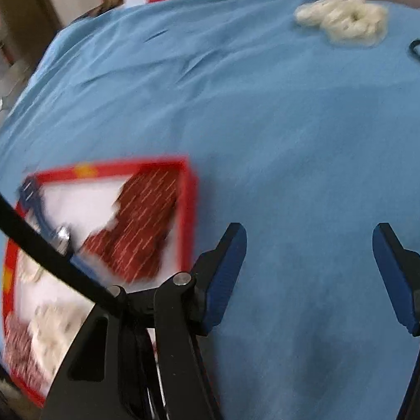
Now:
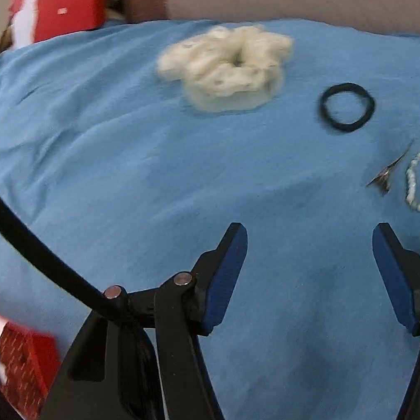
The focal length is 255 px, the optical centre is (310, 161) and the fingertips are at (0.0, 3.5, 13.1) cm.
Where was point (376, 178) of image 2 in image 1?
out of view
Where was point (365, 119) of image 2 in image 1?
out of view
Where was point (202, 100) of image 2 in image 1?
[334, 38]
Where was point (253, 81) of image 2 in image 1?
[367, 30]
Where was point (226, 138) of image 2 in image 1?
[354, 58]
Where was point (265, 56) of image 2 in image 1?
[375, 15]
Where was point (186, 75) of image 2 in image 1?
[324, 21]
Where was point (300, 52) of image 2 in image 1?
[391, 20]
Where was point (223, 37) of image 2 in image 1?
[342, 2]
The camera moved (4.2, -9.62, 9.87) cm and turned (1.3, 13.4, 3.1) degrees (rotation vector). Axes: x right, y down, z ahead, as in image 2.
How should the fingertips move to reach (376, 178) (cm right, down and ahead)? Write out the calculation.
In image 1: out of view, so can't triangulate
Depth by eye: about 18.1 cm
Right of the camera = (x - centre x) * depth / focal length = (376 - 310) * 18.1 / 255 = 4.7 cm
Down from the camera = (y - centre y) * depth / focal length = (178 - 161) * 18.1 / 255 = 1.2 cm
Offset = (right, down, depth) - fingertips = (4.7, 1.2, 18.1) - (0.0, 3.5, 13.1) = (4.7, -2.3, 5.0) cm
Would closing now pinch that exact spot? no
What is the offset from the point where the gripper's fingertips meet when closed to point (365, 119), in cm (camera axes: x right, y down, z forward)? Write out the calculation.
In image 1: out of view, so can't triangulate
Depth by eye: about 20.9 cm
Right of the camera = (x - centre x) * depth / focal length = (365 - 310) * 20.9 / 255 = 4.5 cm
Down from the camera = (y - centre y) * depth / focal length = (119 - 161) * 20.9 / 255 = -3.4 cm
Offset = (right, down, depth) - fingertips = (4.5, -3.4, 20.9) - (0.0, 3.5, 13.1) = (4.5, -6.9, 7.8) cm
Would closing now pinch that exact spot? no
